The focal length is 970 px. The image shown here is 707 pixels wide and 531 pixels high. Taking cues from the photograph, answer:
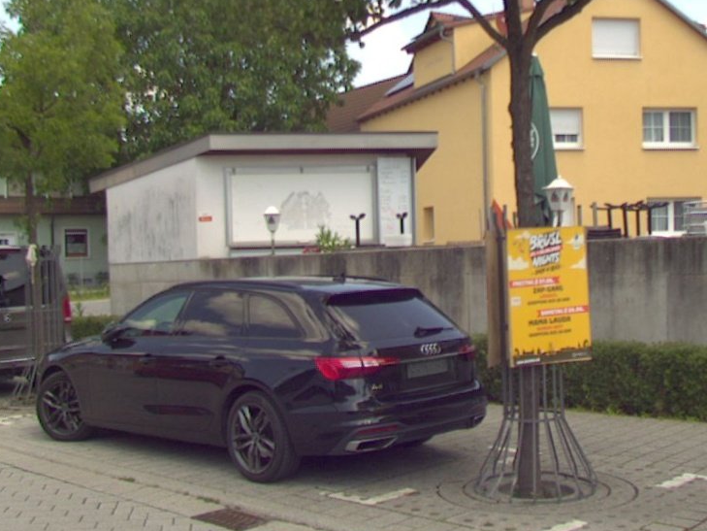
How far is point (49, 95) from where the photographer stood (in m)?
10.8

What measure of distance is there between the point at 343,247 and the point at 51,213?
30177mm

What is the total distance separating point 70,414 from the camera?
8.84 metres

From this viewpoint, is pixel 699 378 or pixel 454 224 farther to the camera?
pixel 454 224

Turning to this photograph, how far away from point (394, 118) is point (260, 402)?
3081cm

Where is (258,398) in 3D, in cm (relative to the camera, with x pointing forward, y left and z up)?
(676, 66, -90)

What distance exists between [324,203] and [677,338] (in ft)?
24.1

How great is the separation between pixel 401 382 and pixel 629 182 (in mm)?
25203

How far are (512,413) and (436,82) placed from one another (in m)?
28.0

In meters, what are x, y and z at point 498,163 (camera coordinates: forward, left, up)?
(29.50, -4.45, 3.02)

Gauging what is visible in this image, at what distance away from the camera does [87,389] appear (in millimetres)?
8443

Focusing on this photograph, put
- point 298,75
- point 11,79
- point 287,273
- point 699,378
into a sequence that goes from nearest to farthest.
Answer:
1. point 699,378
2. point 11,79
3. point 287,273
4. point 298,75

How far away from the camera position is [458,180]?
31.7 meters

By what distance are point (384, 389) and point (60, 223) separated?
4354 cm

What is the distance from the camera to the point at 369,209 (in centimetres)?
1592

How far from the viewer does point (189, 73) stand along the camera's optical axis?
4001cm

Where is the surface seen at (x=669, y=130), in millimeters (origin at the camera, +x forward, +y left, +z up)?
(30791, -10073, 4165)

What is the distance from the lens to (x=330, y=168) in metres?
15.9

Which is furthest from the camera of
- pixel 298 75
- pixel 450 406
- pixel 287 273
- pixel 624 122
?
pixel 298 75

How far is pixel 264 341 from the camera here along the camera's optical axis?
23.0 ft

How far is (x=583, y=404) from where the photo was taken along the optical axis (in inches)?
378

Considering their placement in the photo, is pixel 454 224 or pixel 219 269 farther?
pixel 454 224
